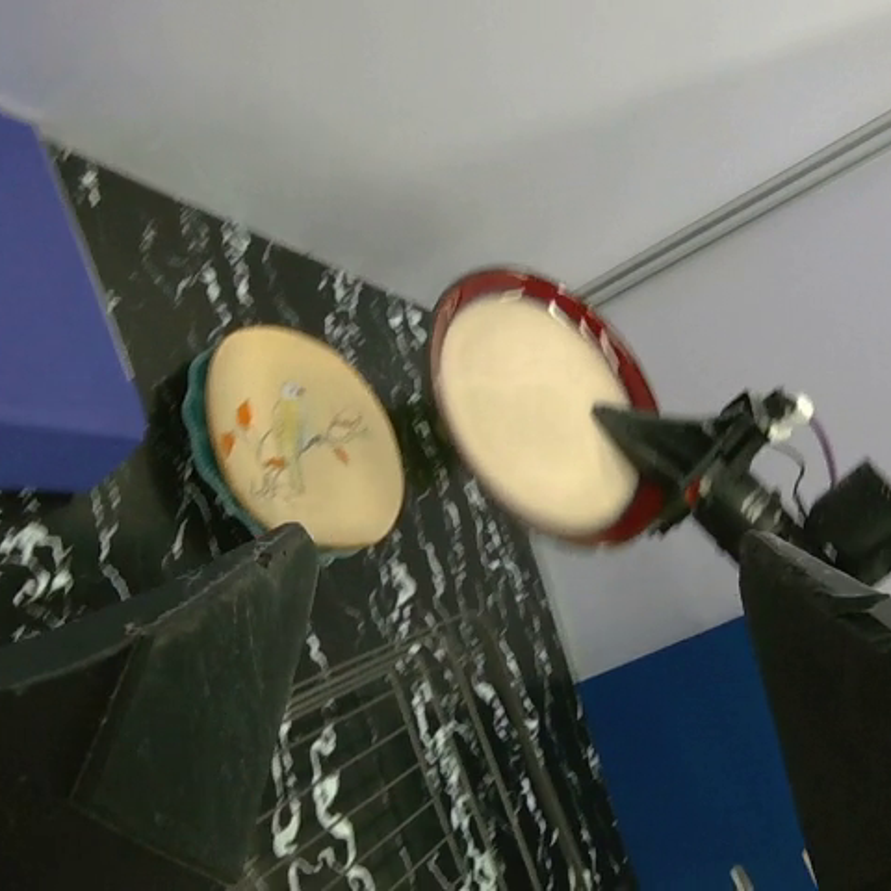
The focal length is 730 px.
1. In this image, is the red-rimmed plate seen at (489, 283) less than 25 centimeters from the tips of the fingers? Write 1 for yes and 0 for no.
0
